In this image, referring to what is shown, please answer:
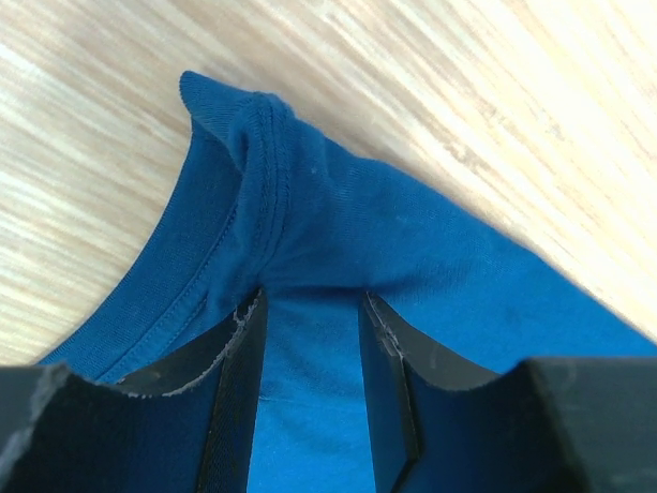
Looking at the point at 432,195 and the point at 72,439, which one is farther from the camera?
the point at 432,195

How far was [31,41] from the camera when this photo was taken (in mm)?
109

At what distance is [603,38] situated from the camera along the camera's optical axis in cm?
14.8

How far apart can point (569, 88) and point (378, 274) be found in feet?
0.317

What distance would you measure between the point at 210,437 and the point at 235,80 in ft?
0.323

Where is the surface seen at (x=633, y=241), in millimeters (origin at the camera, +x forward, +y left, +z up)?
(187, -137, 2)

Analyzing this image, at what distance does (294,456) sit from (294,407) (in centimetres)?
2.7

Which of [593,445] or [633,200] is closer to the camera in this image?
[593,445]

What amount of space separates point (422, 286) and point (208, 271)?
0.259 feet

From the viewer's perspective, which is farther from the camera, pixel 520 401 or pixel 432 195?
pixel 432 195

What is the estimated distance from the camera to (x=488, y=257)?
164mm

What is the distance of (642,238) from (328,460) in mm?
173

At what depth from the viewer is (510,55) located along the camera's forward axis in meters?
0.142

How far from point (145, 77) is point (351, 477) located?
0.615 ft

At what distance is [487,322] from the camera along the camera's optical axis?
17.8 centimetres

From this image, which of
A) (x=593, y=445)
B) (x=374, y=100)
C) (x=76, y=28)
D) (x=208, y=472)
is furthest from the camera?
(x=374, y=100)

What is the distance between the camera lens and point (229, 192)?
13.4 centimetres

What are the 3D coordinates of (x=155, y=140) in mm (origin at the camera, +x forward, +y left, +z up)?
(125, 52, 32)

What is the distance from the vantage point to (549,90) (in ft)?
0.491

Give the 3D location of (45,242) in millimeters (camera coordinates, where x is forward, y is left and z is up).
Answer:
(128, 88, 1)

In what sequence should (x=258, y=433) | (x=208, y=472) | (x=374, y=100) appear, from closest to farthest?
(x=208, y=472) < (x=374, y=100) < (x=258, y=433)

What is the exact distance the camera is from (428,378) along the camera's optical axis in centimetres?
7.1

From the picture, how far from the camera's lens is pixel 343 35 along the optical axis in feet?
0.417
